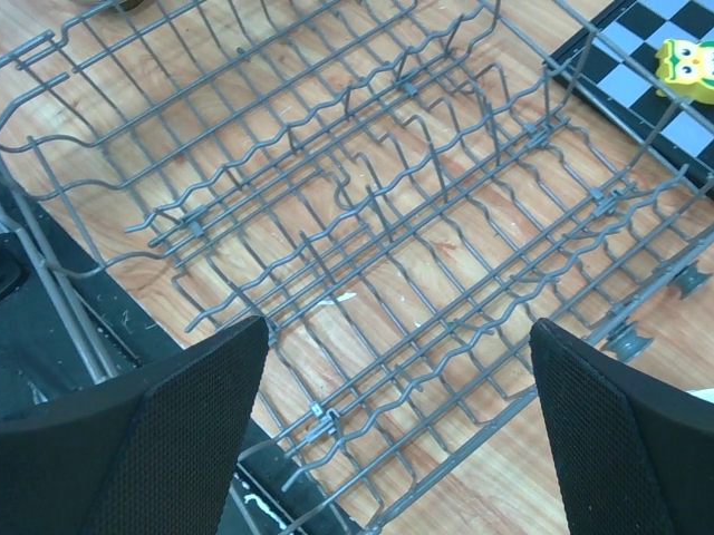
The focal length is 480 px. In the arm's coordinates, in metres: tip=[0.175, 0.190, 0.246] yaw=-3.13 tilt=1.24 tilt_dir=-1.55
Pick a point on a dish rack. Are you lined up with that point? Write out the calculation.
Dish rack: pixel (297, 158)
Spot straight below the gripper: (417, 402)
Offset right in the image: about -0.111 m
Offset up in the image: about 0.216 m
Image right, in the arm's axes = (cos(yaw), sin(yaw)) = (cos(-3.13), sin(-3.13)) = (-1.000, -0.012)
Image up, in the arm's axes = (-sin(yaw), cos(yaw)) = (0.012, -1.000)
Move = offset right * image right + offset up * image up = -0.111 * (-1.000, -0.012) + 0.216 * (0.012, -1.000) = (0.114, -0.215) m
New position = tip + move = (0.175, 0.190) + (0.114, -0.215) = (0.289, -0.025) m
Distance to move = sqrt(0.114^2 + (-0.215)^2) = 0.243 m
Lined up (within 0.02 m)? 0.243 >= 0.02, so no
